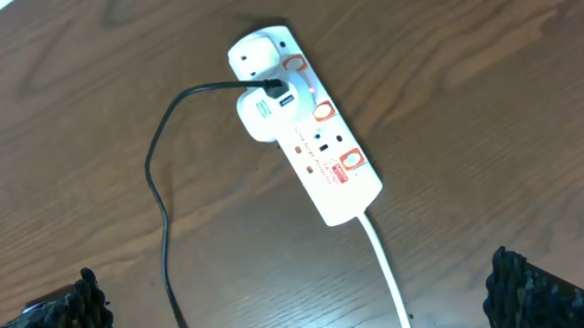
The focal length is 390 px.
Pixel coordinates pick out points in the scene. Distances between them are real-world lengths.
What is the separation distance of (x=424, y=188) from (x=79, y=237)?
38.6cm

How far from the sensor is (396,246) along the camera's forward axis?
0.38 meters

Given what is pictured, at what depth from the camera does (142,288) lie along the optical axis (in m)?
0.43

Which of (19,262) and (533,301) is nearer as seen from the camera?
(533,301)

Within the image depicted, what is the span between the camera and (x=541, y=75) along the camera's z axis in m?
0.36

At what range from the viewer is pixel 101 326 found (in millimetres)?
96

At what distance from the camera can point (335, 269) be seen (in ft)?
1.28

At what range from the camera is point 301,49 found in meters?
0.40

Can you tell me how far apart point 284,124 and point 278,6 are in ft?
0.47

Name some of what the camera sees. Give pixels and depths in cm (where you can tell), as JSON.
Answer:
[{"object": "socket", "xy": [307, 141], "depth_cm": 37.1}, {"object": "white cord", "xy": [389, 277]}]

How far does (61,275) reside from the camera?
44.3 cm

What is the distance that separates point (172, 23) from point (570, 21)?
0.40 m

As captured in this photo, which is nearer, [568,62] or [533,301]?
[533,301]

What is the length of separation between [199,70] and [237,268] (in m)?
0.22

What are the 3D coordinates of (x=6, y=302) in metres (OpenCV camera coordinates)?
(-0.345, 0.168, 0.455)

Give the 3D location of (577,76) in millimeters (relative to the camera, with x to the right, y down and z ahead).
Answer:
(265, -81, 357)

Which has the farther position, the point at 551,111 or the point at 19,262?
the point at 19,262

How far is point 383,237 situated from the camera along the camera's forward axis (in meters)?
0.39
